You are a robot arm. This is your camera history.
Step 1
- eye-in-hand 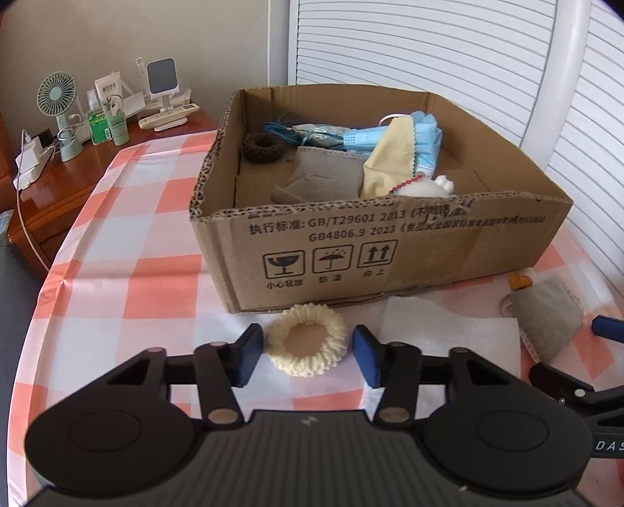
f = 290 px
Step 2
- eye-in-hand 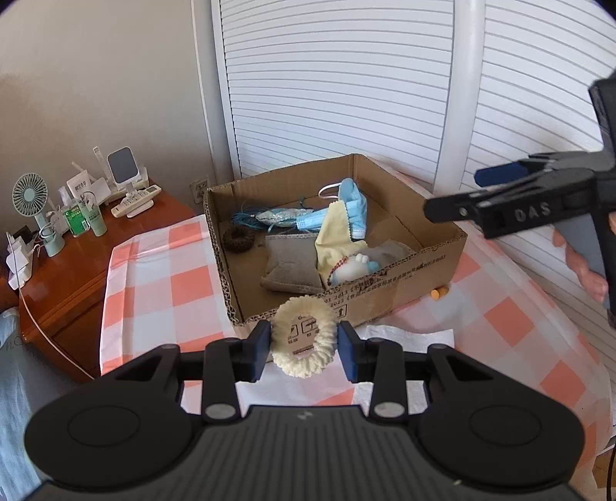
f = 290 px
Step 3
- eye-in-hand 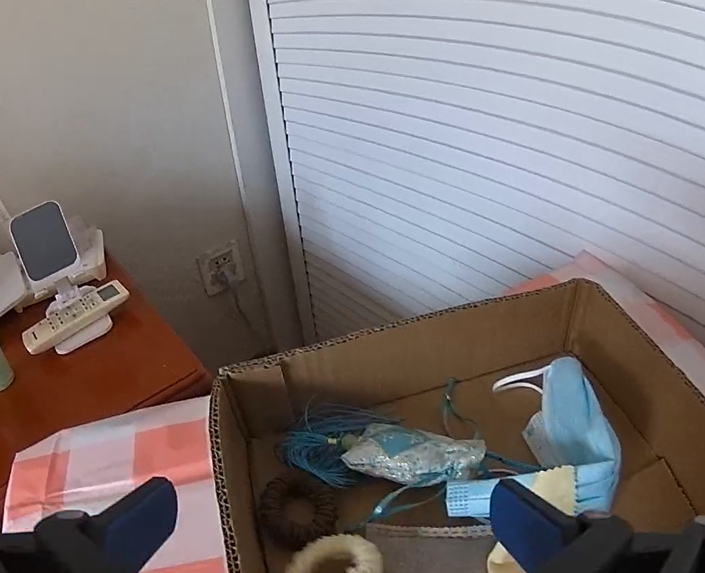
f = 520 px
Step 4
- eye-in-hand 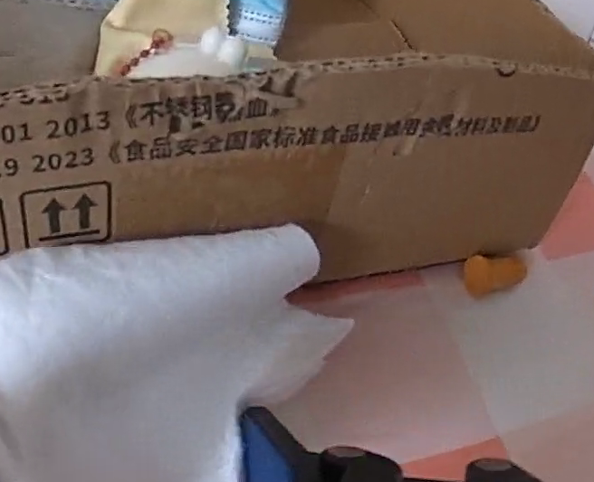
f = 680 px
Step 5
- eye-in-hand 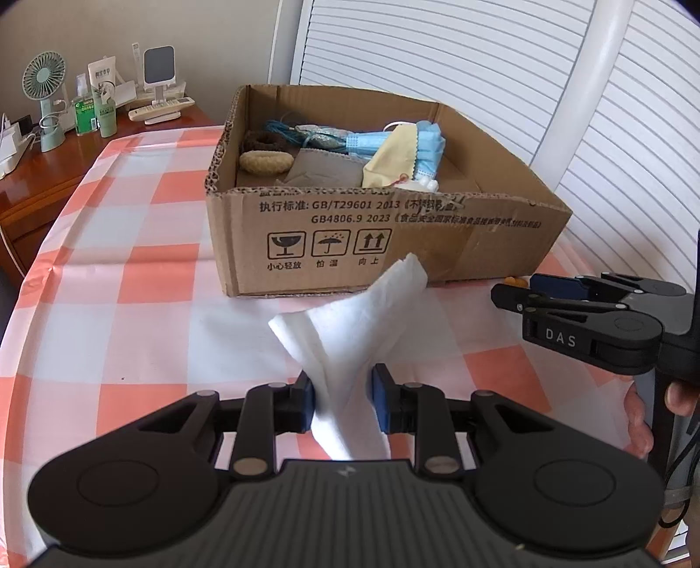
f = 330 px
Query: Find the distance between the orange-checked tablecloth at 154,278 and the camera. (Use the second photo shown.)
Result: 35.2 centimeters
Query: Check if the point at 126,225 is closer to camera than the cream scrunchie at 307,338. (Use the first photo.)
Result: nope
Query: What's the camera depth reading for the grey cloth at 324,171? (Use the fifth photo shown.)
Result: 24.0 centimeters
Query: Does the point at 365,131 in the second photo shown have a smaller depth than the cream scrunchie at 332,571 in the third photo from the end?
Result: nope
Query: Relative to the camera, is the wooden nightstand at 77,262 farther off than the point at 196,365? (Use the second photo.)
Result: yep
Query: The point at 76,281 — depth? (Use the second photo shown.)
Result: 42.7 centimeters
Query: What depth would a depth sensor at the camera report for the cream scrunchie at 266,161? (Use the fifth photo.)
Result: 24.2 centimeters
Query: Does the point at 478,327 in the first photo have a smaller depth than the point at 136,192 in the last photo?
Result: yep
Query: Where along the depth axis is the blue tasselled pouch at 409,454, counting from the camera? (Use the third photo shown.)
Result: 25.6 centimeters
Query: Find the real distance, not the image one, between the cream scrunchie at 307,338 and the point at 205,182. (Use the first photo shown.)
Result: 9.5 centimeters
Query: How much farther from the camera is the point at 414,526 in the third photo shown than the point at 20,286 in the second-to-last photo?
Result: 10.9 centimeters
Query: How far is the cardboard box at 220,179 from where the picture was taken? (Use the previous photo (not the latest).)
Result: 14.9 centimeters
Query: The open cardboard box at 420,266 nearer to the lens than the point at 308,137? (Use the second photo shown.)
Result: yep
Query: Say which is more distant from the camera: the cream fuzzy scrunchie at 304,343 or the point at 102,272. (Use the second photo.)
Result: the point at 102,272
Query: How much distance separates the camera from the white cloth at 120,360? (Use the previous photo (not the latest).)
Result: 12.8 centimeters
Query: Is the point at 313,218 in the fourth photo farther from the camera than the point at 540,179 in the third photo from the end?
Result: nope
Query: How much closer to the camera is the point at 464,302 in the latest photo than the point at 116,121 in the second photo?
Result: 42.1 centimeters
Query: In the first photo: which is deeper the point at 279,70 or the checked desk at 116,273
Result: the point at 279,70
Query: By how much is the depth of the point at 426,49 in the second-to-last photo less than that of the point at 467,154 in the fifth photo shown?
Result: 4.4 centimeters
